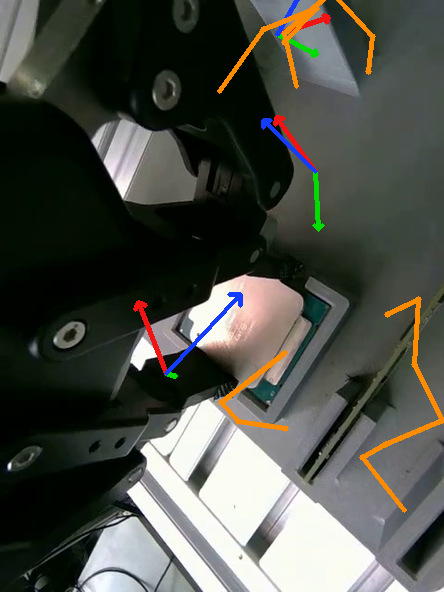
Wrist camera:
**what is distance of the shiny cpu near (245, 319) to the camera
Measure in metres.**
0.146 m.

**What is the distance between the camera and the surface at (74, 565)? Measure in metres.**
1.422 m.

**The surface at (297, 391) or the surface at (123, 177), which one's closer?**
The surface at (297, 391).

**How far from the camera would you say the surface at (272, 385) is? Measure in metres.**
0.142 m.

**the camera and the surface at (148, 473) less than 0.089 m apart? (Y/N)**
N.

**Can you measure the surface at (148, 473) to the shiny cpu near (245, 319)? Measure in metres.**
0.114 m.

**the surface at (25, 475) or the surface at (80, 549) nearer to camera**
The surface at (25, 475).

